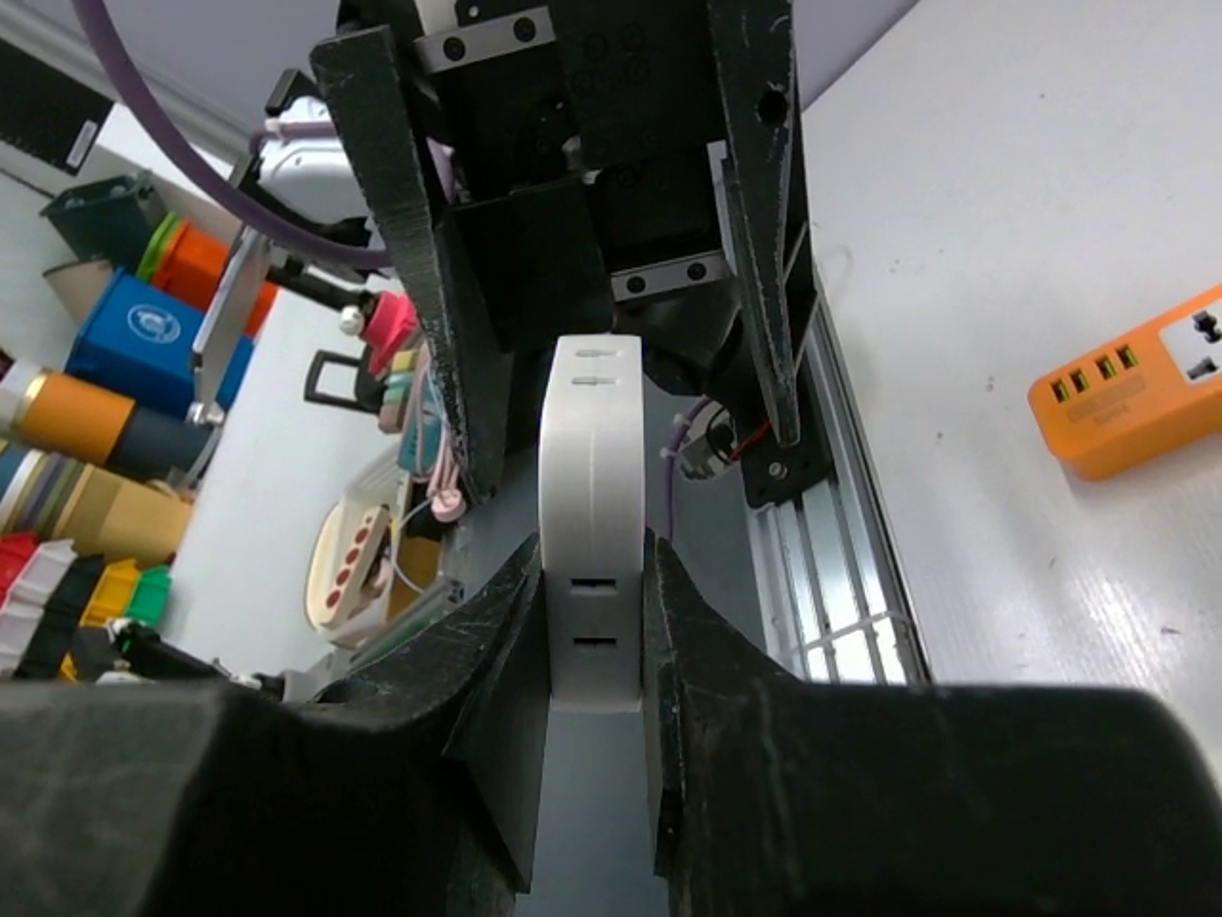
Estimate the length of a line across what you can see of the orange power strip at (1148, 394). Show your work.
Real size: about 5.6 cm
Endpoints: (1120, 337), (1175, 448)
Size in pixels = sqrt((1175 - 1120)^2 + (448 - 337)^2) = 124 px
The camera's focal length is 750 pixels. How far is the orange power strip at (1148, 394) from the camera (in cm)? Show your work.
Depth = focal length * real size / size in pixels = 750 * 5.6 / 124 = 33.9 cm
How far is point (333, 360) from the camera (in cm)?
200.5
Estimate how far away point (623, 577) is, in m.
0.125
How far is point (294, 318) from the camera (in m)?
2.601
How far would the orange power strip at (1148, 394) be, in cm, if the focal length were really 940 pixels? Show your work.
Depth = focal length * real size / size in pixels = 940 * 5.6 / 124 = 42.5 cm
